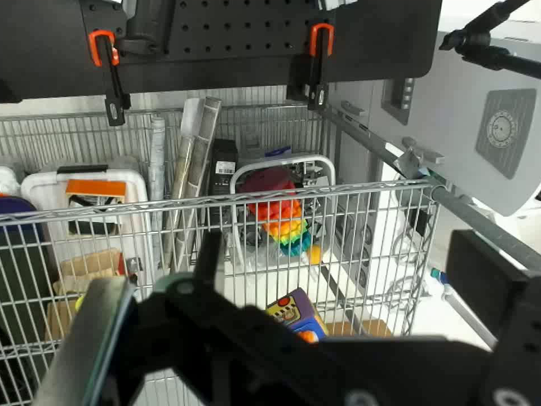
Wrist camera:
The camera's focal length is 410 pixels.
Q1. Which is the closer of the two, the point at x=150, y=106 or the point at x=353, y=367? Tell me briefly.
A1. the point at x=353, y=367

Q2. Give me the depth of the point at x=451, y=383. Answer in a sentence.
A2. It's about 8.5 cm away.

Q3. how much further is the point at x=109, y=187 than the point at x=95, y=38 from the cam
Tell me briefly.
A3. 52.1 cm, approximately.

